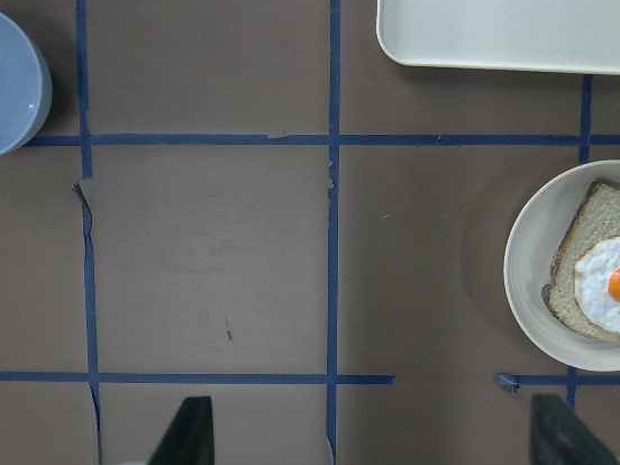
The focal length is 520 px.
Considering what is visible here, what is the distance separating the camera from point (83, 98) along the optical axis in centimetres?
50.5

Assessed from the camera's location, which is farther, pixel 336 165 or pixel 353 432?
pixel 353 432

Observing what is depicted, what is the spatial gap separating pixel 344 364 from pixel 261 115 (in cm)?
26.0

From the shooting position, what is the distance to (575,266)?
0.481 meters

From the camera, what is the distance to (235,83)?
497 millimetres

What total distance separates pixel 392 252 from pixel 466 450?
0.721ft

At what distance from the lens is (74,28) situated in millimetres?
497

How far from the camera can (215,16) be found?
19.28 inches

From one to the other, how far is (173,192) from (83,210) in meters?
0.091

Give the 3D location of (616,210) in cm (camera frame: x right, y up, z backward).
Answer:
(28.6, 2.0, -47.5)

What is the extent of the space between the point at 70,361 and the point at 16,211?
15.9 centimetres

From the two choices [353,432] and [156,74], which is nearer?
[156,74]

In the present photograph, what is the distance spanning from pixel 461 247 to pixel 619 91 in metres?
0.211

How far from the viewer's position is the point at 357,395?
1.735 ft

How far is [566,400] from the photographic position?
0.520 m

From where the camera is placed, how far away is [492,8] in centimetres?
47.5

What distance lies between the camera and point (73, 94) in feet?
1.657

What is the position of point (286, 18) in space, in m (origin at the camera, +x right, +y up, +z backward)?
(-0.022, 0.202, -0.487)

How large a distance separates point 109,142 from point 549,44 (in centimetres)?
43.1

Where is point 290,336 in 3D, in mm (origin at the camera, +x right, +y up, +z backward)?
(-20, -104, -525)
